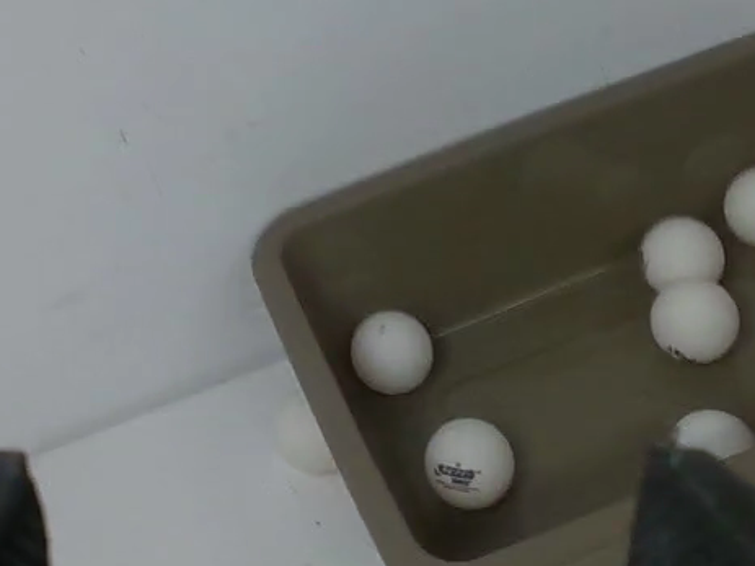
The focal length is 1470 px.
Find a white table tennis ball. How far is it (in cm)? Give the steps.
Position in the image: (468, 455)
Edge pixels: (461, 420), (479, 508)
Size in the image = √((479 − 461)² + (508 − 420)²) = 90 px
Physical size ≈ 3.8 cm
Depth = focal length × physical size / size in the image = 1470 × 3.8 / 90 = 62.1 cm
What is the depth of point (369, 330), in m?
0.701
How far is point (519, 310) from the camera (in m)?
0.738
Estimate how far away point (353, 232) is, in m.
0.697
